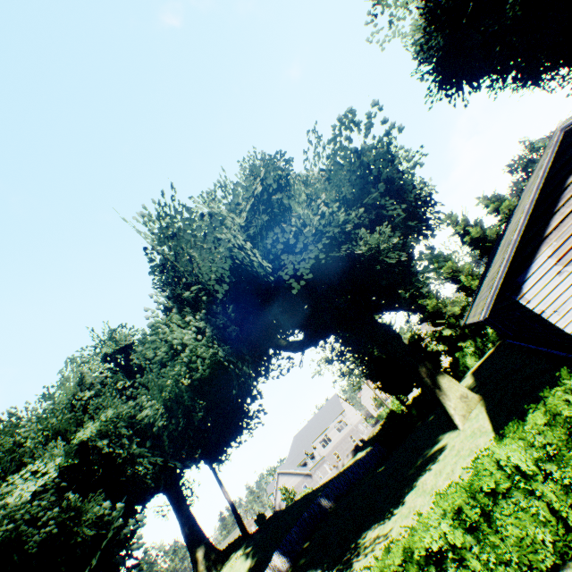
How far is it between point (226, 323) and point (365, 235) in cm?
1016

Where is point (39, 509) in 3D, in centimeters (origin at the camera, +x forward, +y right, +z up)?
(1662, -1431, -1301)

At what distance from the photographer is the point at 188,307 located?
792 inches

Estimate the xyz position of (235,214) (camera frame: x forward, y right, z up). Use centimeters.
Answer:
(1427, -252, 354)

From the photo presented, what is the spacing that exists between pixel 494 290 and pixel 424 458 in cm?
1373

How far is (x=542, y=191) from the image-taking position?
382 inches

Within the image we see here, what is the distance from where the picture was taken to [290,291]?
50.2 feet

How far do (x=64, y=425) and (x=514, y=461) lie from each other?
99.1 ft

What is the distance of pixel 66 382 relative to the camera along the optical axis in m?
25.4

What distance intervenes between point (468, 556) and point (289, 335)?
75.6 ft

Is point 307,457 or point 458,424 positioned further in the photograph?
point 307,457

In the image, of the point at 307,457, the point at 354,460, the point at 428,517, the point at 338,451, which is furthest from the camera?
the point at 338,451

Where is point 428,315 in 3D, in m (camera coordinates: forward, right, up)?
(34.53, 17.21, -3.51)

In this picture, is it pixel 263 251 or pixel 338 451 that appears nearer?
pixel 263 251

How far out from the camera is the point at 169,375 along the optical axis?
1022 inches

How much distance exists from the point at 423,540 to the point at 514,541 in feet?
5.37

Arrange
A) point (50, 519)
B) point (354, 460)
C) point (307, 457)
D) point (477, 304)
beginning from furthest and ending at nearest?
point (307, 457) > point (354, 460) > point (50, 519) > point (477, 304)

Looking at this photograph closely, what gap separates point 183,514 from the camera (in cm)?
3153

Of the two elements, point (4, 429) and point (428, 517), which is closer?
point (428, 517)

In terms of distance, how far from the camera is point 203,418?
3588 centimetres

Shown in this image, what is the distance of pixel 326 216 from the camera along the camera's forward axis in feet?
46.5

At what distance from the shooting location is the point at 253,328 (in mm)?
20203

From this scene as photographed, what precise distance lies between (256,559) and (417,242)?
31.0 metres
